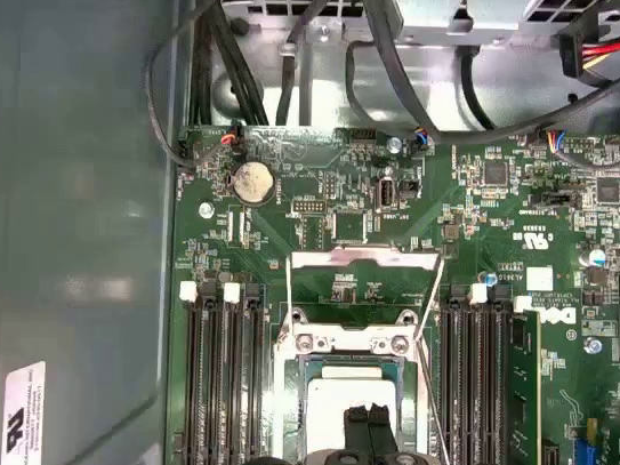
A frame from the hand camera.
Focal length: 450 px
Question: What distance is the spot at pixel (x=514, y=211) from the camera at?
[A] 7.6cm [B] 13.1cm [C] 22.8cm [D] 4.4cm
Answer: [C]

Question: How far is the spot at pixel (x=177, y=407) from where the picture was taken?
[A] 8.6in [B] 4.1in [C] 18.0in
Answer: [A]

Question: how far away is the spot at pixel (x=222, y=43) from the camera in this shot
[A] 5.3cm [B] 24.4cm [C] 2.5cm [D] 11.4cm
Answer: [B]

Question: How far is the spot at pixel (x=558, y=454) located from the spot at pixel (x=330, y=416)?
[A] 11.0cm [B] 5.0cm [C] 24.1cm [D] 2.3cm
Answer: [A]

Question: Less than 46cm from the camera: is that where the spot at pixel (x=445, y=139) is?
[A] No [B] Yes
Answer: [B]

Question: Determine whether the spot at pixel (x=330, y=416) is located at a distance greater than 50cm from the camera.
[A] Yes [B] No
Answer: [B]

